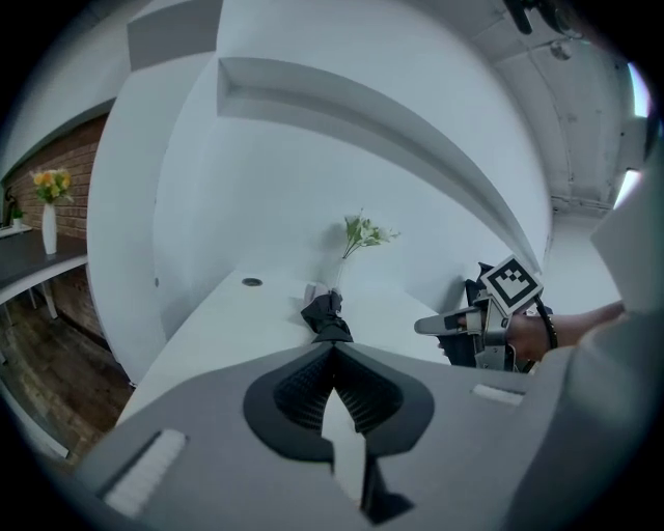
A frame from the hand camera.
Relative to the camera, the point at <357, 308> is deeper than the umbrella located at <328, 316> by 18.0 centimetres.
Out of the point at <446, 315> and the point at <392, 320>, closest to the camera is the point at <446, 315>.
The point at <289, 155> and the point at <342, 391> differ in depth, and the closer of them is the point at <342, 391>.
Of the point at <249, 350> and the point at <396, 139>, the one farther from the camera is the point at <396, 139>.
